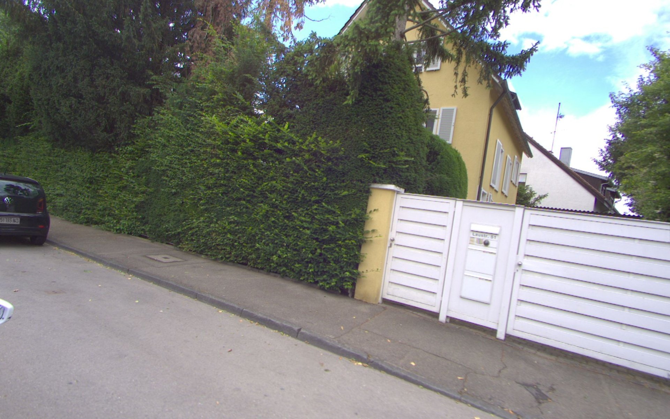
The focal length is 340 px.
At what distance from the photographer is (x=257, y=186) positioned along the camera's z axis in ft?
23.5

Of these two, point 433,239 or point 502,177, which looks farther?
point 502,177

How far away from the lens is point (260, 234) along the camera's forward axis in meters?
7.09

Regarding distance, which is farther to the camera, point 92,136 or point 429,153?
point 92,136

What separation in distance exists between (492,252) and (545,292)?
857 millimetres

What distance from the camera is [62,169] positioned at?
39.6 ft

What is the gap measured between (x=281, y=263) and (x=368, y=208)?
2.09 metres

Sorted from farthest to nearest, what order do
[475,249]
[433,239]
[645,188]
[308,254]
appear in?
1. [645,188]
2. [308,254]
3. [433,239]
4. [475,249]

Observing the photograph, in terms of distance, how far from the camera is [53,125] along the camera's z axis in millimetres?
11195

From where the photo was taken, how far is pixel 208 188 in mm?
8054

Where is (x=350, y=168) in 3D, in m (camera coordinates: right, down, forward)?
(0.25, -0.87, 6.12)

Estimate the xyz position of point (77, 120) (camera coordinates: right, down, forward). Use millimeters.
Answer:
(-7550, -2761, 10046)

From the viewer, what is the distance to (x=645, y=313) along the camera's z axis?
4334mm

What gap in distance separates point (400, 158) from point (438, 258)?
1.77 meters

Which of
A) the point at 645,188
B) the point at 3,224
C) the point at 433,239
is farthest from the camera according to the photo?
the point at 645,188

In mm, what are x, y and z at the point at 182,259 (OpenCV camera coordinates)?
(-3471, 884, 7753)

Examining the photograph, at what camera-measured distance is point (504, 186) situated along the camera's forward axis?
649 inches

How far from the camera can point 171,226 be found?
28.5 feet

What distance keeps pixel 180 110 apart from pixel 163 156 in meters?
1.24

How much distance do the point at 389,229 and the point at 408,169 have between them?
131 cm

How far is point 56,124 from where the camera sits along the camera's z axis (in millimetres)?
11086

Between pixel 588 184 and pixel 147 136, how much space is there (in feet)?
89.9
